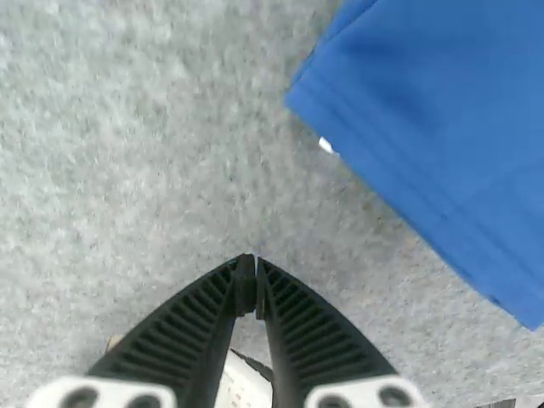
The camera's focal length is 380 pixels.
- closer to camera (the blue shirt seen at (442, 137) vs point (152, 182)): blue shirt seen at (442, 137)
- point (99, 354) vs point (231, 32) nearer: point (231, 32)
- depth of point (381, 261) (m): 0.224
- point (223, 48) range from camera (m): 0.175
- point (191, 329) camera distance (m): 0.095
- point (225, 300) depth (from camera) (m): 0.110
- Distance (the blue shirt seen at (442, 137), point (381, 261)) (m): 0.090
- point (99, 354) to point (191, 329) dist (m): 0.223
